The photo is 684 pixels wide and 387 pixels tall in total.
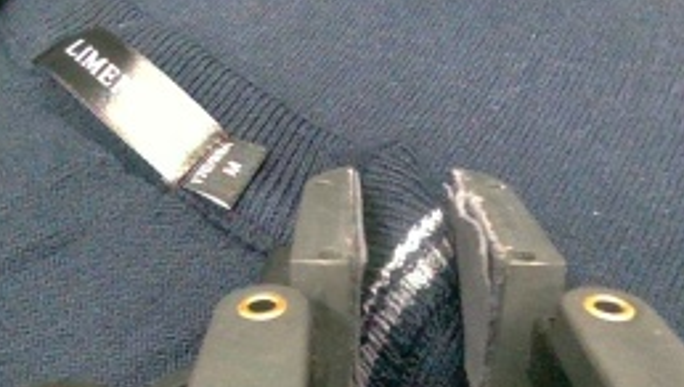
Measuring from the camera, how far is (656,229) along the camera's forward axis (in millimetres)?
98

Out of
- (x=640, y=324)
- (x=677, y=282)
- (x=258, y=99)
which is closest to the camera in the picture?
(x=640, y=324)

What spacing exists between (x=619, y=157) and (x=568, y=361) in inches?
2.13

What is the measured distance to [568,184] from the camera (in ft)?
0.333

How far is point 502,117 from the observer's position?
114 millimetres

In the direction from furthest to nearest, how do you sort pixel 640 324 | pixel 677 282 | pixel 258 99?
pixel 258 99 → pixel 677 282 → pixel 640 324

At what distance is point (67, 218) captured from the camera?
0.107m

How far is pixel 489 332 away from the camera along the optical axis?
77mm

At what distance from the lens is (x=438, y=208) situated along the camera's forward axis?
0.100 meters

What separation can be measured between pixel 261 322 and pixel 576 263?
0.183ft

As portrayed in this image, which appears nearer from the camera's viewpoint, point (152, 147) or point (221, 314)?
point (221, 314)

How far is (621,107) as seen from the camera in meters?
0.110

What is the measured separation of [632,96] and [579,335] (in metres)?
0.068

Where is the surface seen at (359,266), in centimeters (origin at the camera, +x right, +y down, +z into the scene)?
(0.2, 1.0, 7.6)

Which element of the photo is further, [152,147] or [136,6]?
[136,6]

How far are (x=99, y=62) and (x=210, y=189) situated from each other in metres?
0.046

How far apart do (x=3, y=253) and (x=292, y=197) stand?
0.172 ft

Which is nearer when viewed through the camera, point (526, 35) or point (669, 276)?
point (669, 276)

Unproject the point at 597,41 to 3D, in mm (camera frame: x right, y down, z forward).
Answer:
(55, -33, 123)

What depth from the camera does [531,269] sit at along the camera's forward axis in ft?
0.240

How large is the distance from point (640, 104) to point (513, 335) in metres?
0.063

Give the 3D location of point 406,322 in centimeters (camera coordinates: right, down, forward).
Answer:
(1.0, 2.0, 8.8)

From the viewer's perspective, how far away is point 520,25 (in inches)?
5.02
